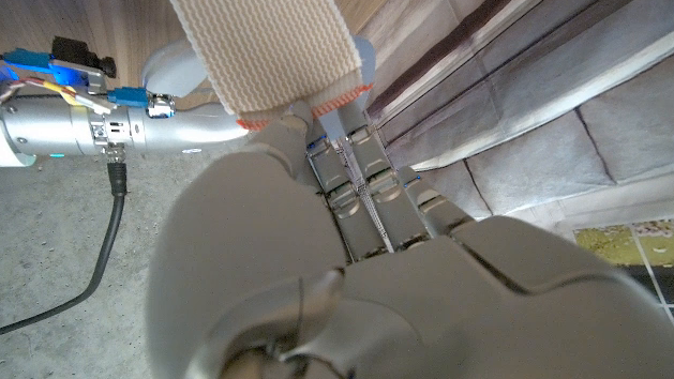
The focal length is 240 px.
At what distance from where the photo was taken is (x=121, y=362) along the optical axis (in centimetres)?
53.6

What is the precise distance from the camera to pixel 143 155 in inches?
25.69

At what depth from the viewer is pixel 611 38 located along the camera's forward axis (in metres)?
0.350

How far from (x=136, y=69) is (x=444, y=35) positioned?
601 millimetres

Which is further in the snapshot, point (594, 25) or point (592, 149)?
point (592, 149)

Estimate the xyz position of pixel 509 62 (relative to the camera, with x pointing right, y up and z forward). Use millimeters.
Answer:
(314, 212, 445)

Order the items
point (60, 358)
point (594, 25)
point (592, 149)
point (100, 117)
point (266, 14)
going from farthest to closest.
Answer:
point (60, 358) → point (592, 149) → point (594, 25) → point (100, 117) → point (266, 14)

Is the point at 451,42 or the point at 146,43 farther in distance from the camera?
the point at 451,42

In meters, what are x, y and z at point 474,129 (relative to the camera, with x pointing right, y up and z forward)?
(0.291, 0.118, 0.514)

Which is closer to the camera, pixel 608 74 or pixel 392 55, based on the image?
pixel 608 74

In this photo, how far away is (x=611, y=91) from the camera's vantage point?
37.6 cm

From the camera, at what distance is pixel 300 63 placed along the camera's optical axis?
0.124 metres

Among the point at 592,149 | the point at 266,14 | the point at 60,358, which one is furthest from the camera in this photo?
the point at 60,358

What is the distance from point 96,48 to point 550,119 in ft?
2.408

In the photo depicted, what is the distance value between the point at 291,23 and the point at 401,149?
23.10 inches

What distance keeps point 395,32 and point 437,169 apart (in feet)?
1.066

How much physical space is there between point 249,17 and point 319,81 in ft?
0.147

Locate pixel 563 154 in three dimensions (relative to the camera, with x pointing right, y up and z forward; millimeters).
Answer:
(409, 57, 440)

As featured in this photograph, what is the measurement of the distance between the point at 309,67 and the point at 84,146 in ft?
0.767

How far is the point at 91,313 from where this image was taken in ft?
1.725

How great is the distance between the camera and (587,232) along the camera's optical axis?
0.452 m

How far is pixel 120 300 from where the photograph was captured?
56.0 centimetres

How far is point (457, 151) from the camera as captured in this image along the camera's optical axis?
55.5 cm
